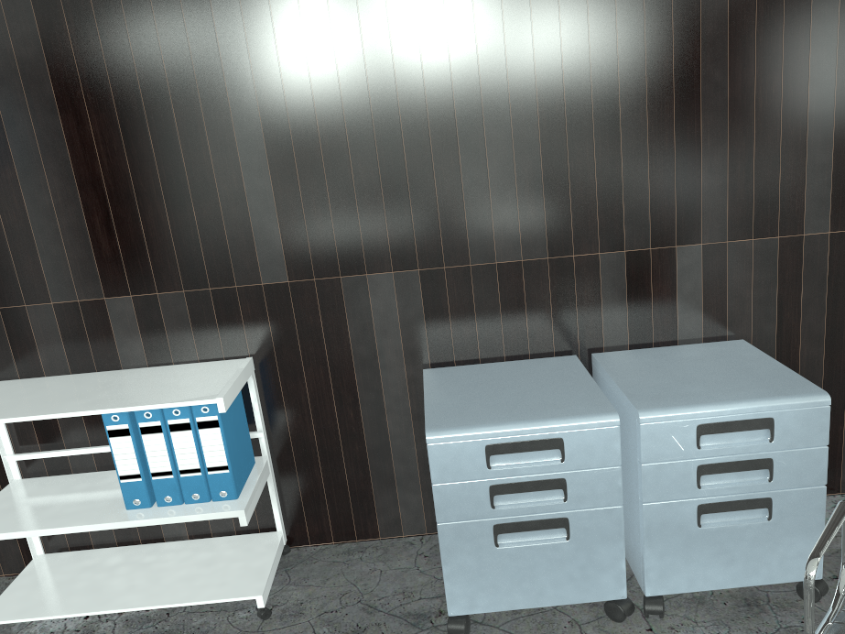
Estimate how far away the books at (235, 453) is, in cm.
230.5
